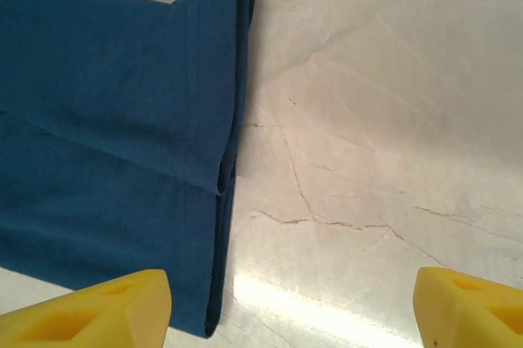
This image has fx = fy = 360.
How should I move — left/right, up/down — so the gripper aims at the navy cloth at 120,90? In mm, please.
97 mm to the left and 12 mm up.
Find the depth of the navy cloth at 120,90. In mm, please.
Approximately 208 mm.
